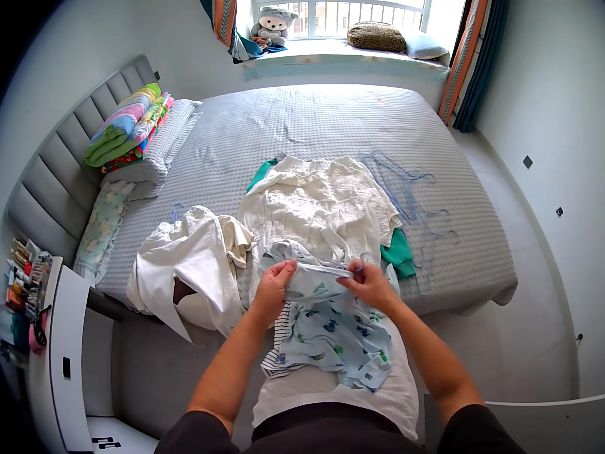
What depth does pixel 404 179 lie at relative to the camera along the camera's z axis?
0.850 meters

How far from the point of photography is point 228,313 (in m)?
0.629

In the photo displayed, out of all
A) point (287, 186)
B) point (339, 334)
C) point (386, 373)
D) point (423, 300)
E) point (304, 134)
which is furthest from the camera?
point (304, 134)

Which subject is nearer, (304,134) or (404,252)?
(404,252)

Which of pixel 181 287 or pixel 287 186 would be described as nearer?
pixel 181 287

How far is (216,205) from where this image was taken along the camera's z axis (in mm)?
876

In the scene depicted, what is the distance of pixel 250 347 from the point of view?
0.350 m

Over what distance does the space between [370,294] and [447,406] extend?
0.259m

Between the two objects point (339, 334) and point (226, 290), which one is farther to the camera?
point (226, 290)

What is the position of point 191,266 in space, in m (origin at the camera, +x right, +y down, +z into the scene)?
(-0.366, 0.123, 0.695)

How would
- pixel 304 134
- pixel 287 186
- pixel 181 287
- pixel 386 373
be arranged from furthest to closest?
1. pixel 304 134
2. pixel 287 186
3. pixel 181 287
4. pixel 386 373

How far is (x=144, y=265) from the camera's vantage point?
2.310ft

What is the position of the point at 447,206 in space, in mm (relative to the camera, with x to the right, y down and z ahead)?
(550, -84, 765)

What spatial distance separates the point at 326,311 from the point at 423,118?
123.3cm

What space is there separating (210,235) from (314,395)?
1.949 ft

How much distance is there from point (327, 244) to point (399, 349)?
1.221 ft

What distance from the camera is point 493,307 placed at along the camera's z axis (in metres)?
0.877

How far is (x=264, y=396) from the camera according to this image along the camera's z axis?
44.1 centimetres

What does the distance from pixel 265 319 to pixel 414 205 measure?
2.148ft

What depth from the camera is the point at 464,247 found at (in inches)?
26.30

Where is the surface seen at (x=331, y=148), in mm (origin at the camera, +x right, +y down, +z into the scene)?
(121, -347, 987)

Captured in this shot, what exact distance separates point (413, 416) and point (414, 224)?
60.8 centimetres

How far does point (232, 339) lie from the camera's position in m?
0.349
